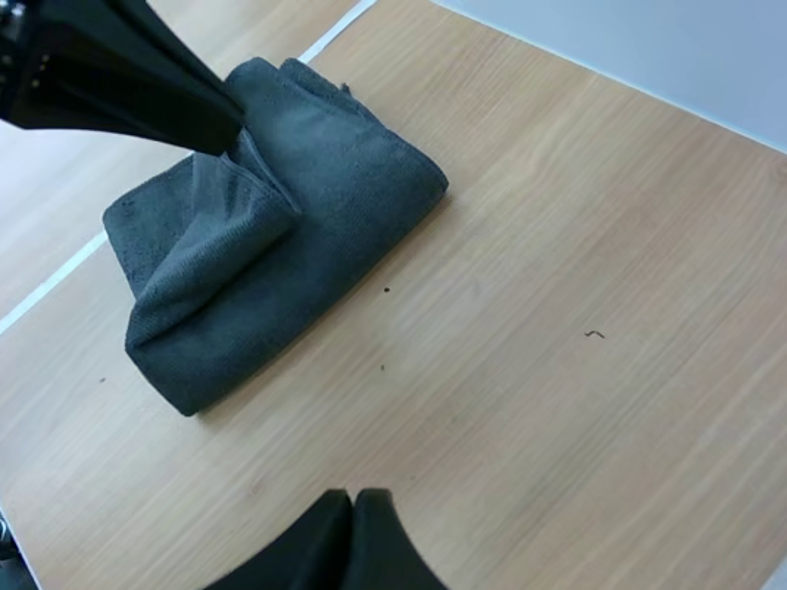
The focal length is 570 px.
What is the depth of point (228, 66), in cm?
45.9
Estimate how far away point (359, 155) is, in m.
0.329
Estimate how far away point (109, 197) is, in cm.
42.8
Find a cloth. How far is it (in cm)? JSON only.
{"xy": [237, 246], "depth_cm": 31.1}
